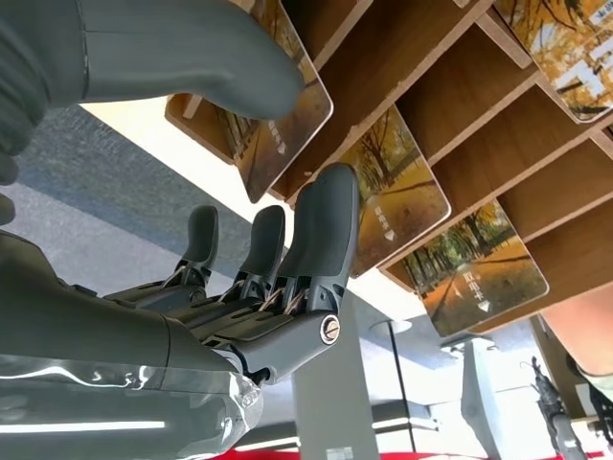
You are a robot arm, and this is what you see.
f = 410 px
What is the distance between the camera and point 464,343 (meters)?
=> 3.367 m
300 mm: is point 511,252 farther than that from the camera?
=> No
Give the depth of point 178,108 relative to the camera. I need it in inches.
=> 5.9 in
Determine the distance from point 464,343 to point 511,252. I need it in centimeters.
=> 355.8 cm
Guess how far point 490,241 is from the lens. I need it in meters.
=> 0.158 m
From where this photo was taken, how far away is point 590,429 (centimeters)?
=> 190.9 cm
